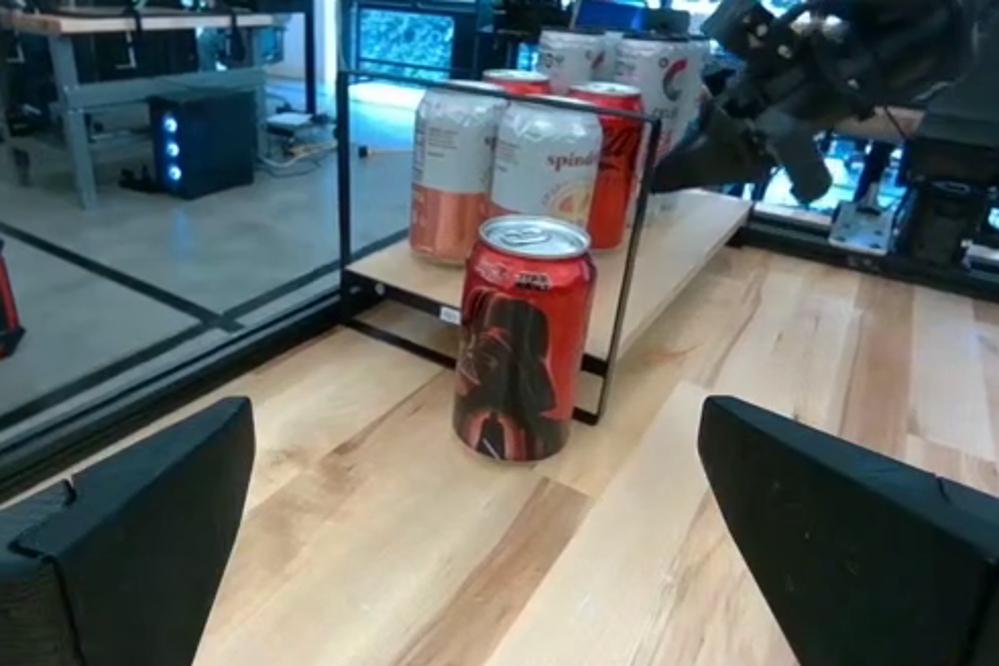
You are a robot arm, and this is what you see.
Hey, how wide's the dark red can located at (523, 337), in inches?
about 2.3 inches

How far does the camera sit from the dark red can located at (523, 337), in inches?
about 12.1 inches

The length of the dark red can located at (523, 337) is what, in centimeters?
about 12.6 centimeters

